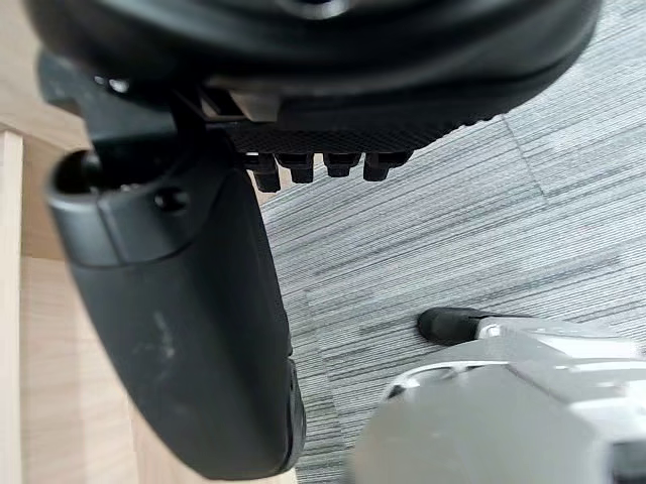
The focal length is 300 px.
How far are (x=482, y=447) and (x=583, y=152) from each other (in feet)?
2.00

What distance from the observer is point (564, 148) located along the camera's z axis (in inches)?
21.01

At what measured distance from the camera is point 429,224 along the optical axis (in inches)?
23.50

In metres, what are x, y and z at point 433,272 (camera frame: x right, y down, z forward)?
(0.198, 0.053, 0.578)

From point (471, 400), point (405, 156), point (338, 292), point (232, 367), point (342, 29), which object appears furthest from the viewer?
point (338, 292)

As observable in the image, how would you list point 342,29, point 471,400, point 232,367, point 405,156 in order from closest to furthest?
point 342,29
point 232,367
point 405,156
point 471,400

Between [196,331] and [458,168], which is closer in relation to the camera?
[196,331]

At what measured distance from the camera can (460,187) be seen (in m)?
0.59

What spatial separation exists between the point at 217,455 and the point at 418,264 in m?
0.55

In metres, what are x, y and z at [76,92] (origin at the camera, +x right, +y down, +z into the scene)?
(-0.040, -0.024, 0.048)

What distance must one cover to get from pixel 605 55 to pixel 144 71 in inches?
30.58

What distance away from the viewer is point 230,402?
0.07 m

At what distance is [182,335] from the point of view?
0.06 metres

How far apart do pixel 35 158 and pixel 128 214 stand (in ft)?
1.65

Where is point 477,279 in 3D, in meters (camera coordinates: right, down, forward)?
(0.267, 0.063, 0.548)

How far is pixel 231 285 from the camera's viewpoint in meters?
0.06

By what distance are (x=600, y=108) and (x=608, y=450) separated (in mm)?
651

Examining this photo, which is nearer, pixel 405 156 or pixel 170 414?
pixel 170 414

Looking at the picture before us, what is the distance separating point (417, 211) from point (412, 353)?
0.27 metres

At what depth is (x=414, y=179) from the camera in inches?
24.56

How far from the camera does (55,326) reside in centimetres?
57.5

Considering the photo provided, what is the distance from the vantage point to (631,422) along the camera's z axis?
0.10 meters

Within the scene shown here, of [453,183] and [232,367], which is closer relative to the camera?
[232,367]
